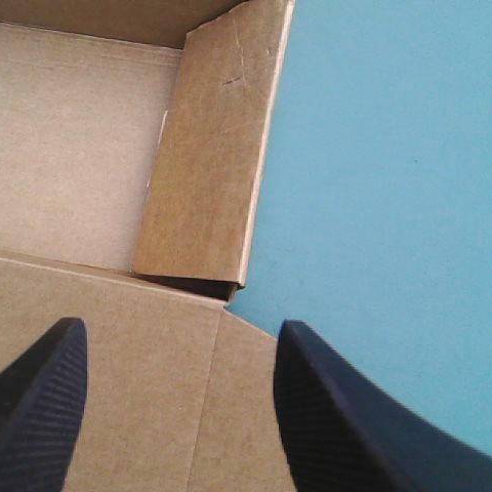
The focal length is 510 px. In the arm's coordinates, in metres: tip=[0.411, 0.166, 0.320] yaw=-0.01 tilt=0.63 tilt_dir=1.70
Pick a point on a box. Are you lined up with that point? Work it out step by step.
Box: pixel (56, 156)
Spot straight below the gripper: (205, 356)
Error right in the image ≈ -0.108 m
Error up in the image ≈ 0.139 m
Image right, in the arm's axes = (cos(yaw), sin(yaw)) = (cos(-0.01), sin(-0.01)) = (1.000, -0.010)
Image up, in the arm's axes = (-sin(yaw), cos(yaw)) = (0.010, 1.000)
Move = error right * image right + error up * image up = -0.108 * (1.000, -0.010) + 0.139 * (0.010, 1.000) = (-0.107, 0.140) m
Goal = tip + move = (0.411, 0.166) + (-0.107, 0.140) = (0.304, 0.306) m
Length of the move = sqrt((-0.107)^2 + 0.140^2) = 0.176 m
Lined up (within 0.02 m)? 0.176 >= 0.02, so no
